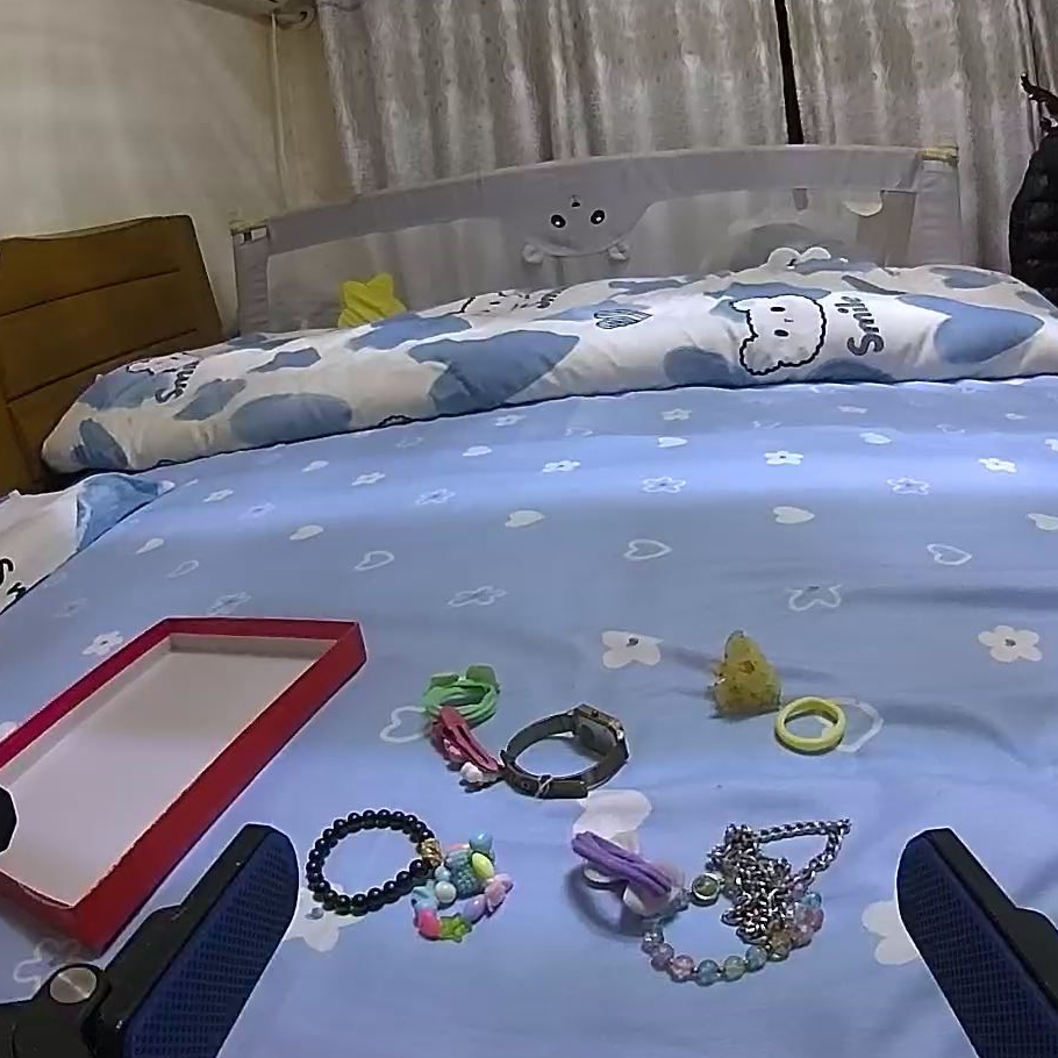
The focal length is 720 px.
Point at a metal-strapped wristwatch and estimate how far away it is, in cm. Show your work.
Position in the image: (595, 730)
Edges: (502, 779), (624, 735)
Size in the image = sqrt((624 - 502)**2 + (779 - 735)**2) = 130 px
Physical size ~ 6.5 cm
Distance = focal length * physical size / size in the image = 720 * 6.5 / 130 = 36.0 cm
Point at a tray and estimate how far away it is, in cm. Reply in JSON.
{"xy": [118, 778], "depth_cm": 37.5}
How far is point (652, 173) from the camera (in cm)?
146.7
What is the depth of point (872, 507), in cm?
61.9
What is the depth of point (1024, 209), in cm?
174.6
